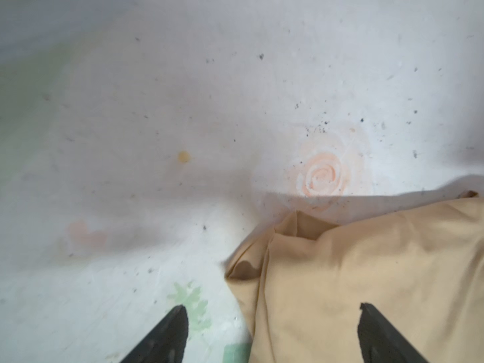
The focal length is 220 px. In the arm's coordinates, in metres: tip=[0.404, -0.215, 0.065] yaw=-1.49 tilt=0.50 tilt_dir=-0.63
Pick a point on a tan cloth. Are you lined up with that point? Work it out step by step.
Tan cloth: pixel (421, 262)
Where the gripper would land: (249, 277)
Offset right in the picture: about 0.114 m
Offset up in the picture: about 0.001 m
Picture right, in the arm's axes = (cos(yaw), sin(yaw)) = (cos(-1.49), sin(-1.49)) = (0.081, -0.997)
Picture up, in the arm's axes = (-sin(yaw), cos(yaw)) = (0.997, 0.081)
Move = offset right * picture right + offset up * picture up = 0.114 * (0.081, -0.997) + 0.001 * (0.997, 0.081) = (0.010, -0.114) m
Target = tip + move = (0.404, -0.215) + (0.010, -0.114) = (0.414, -0.329) m
Length of the move = sqrt(0.010^2 + (-0.114)^2) = 0.114 m
Lined up (within 0.02 m)? 0.114 >= 0.02, so no
